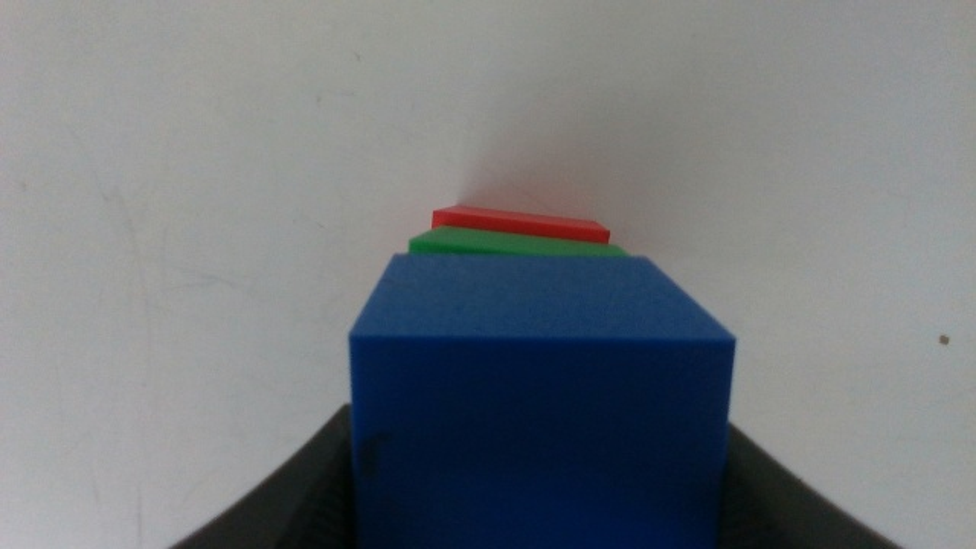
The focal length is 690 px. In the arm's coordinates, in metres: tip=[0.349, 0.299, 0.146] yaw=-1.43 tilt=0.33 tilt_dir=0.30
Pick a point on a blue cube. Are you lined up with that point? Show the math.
Blue cube: at (537, 398)
Spot straight below the gripper: (520, 464)
Error right in the image ≈ 0.004 m
Error up in the image ≈ 0.018 m
Image right, in the arm's axes = (cos(yaw), sin(yaw)) = (cos(-1.43), sin(-1.43)) = (0.140, -0.990)
Image up, in the arm's axes = (-sin(yaw), cos(yaw)) = (0.990, 0.140)
Move = error right × image right + error up × image up = 0.004 × (0.140, -0.990) + 0.018 × (0.990, 0.140) = (0.018, -0.001) m
Target = tip + move = (0.349, 0.299) + (0.018, -0.001) = (0.367, 0.298) m
Distance to move = √(0.018² + (-0.001)²) = 0.018 m
Lined up (within 0.02 m)? 0.018 < 0.02, so yes
